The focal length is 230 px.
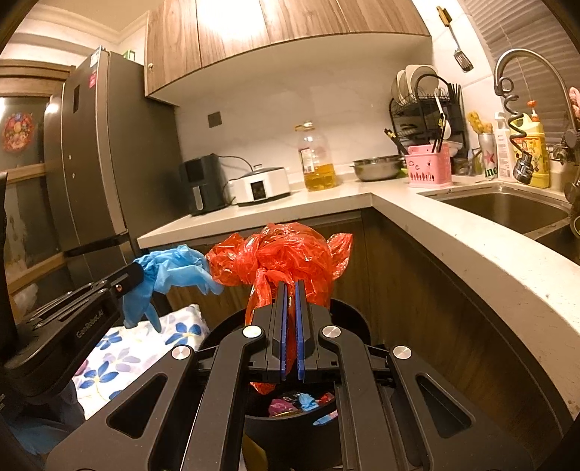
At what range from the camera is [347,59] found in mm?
1011

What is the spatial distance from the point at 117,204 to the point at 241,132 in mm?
808

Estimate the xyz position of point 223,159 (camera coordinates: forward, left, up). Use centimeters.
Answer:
(128.1, 40.2, 45.8)

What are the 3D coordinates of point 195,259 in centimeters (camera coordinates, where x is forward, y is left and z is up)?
(21.0, 9.3, -2.4)

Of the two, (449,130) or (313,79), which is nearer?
(449,130)

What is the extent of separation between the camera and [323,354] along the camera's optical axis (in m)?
0.075

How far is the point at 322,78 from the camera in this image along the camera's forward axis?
1093 mm

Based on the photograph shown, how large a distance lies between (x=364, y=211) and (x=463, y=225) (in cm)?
49.0

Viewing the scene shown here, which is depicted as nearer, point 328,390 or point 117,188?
point 328,390

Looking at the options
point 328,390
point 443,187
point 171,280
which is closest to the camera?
point 171,280

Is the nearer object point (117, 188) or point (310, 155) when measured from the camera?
point (117, 188)

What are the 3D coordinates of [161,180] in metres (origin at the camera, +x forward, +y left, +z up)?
(1.080, 0.705, 0.297)

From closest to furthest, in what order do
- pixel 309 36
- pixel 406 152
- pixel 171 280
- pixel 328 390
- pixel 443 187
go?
pixel 171 280 < pixel 328 390 < pixel 443 187 < pixel 406 152 < pixel 309 36

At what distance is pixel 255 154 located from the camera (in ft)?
4.139

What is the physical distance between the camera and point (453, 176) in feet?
2.368

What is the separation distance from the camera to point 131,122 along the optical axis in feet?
2.677

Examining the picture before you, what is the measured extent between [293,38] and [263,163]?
28.62 inches

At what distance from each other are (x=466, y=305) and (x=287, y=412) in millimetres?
346

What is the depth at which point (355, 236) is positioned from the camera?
777 millimetres

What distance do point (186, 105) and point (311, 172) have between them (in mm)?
969

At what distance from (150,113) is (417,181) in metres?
1.336

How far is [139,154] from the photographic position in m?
0.899

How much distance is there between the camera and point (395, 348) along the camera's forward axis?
2.74 inches
